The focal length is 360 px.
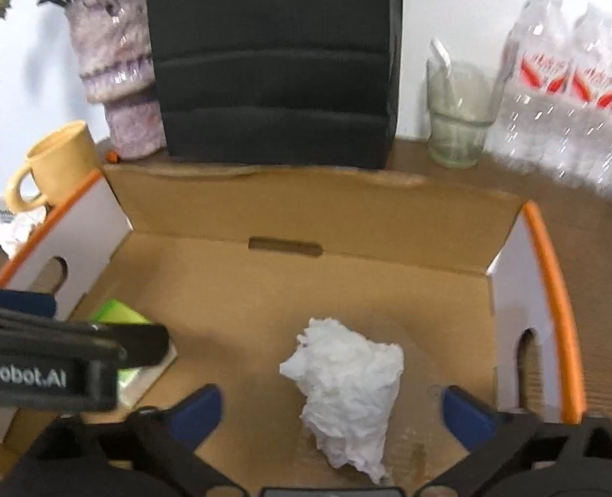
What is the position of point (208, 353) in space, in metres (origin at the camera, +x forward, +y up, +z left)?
(0.218, -0.065, 0.063)

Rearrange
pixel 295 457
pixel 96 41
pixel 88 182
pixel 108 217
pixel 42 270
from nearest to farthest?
pixel 295 457 → pixel 42 270 → pixel 88 182 → pixel 108 217 → pixel 96 41

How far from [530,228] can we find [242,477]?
21.1 cm

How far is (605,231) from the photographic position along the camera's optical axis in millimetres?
287

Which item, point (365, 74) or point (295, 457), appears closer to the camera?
point (295, 457)

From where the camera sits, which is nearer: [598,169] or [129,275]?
[129,275]

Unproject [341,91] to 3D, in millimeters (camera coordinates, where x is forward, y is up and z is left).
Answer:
(312, 146, -30)

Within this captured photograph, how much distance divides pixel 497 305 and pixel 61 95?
2.537ft

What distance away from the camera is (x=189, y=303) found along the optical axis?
0.250 m

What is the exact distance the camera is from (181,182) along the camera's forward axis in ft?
0.872

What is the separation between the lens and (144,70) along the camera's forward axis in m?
0.375

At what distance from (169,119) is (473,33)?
0.359 meters

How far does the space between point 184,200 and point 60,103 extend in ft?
1.808

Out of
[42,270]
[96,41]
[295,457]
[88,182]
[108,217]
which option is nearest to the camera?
[295,457]

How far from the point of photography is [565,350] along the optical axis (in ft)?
0.389

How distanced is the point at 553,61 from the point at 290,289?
339 mm

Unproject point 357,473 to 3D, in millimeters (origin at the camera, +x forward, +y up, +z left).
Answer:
(153, -110, -24)

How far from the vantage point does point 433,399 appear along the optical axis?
18.1 cm

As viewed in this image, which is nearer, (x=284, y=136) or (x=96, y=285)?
(x=96, y=285)

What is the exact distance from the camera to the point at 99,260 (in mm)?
281

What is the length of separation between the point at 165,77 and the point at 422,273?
337 mm

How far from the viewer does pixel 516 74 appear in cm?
29.8

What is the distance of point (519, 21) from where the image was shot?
0.912 ft
